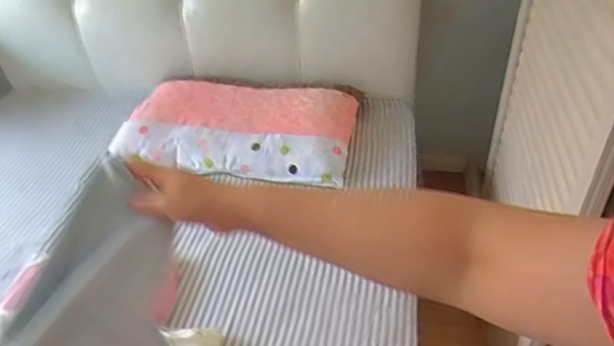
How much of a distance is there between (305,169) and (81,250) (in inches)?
41.04

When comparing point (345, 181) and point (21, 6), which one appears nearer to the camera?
point (345, 181)

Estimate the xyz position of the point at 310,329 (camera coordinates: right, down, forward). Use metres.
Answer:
(0.008, 0.334, 1.138)

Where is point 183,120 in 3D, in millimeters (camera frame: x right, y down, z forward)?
(-374, -159, 1609)

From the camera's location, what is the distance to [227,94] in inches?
66.96

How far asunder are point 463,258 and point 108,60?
1.686m

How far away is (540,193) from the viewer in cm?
124.5

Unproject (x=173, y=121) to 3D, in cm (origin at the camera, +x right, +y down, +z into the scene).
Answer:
(-40.5, -15.7, 160.9)

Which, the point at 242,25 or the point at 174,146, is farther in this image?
the point at 242,25

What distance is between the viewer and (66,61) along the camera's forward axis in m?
1.840

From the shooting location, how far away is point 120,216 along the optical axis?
522 millimetres

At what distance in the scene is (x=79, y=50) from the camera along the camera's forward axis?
1.804m

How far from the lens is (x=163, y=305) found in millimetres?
1152

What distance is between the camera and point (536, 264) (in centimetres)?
33.5

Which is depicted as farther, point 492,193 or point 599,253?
point 492,193

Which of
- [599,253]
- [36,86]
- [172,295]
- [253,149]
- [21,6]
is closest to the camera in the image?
[599,253]

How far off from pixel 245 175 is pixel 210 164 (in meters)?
0.113

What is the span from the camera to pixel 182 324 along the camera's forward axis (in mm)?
1146

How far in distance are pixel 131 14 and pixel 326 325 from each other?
3.793 ft

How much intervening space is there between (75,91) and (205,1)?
0.593 metres

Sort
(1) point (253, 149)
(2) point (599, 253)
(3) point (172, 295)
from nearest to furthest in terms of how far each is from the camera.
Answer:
(2) point (599, 253), (3) point (172, 295), (1) point (253, 149)

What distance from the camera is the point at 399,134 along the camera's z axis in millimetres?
1763

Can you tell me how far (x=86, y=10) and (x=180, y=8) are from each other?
0.305 meters
